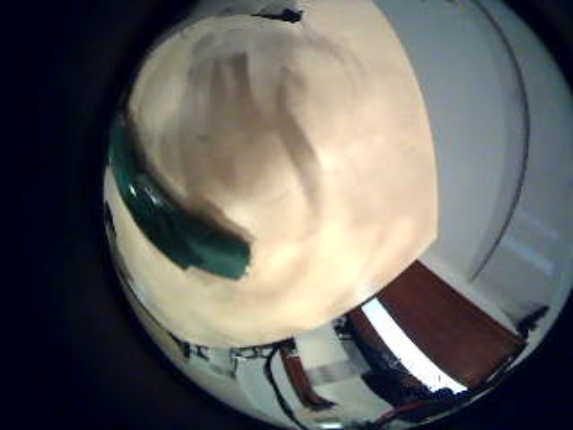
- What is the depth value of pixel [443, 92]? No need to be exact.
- I'd estimate 9in.
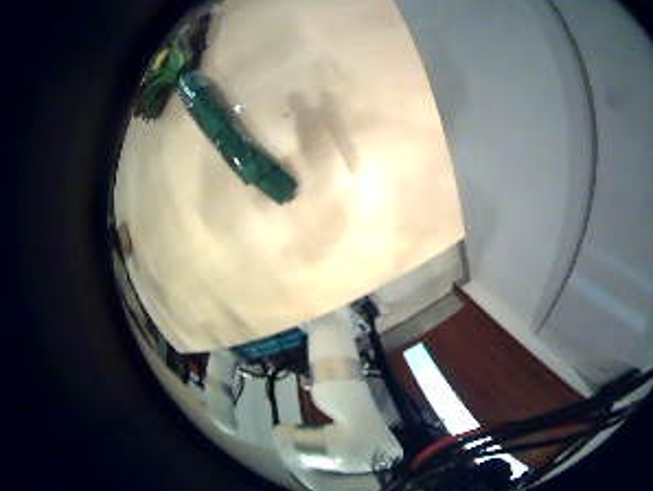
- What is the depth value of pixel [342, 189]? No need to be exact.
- I'd estimate 9in.
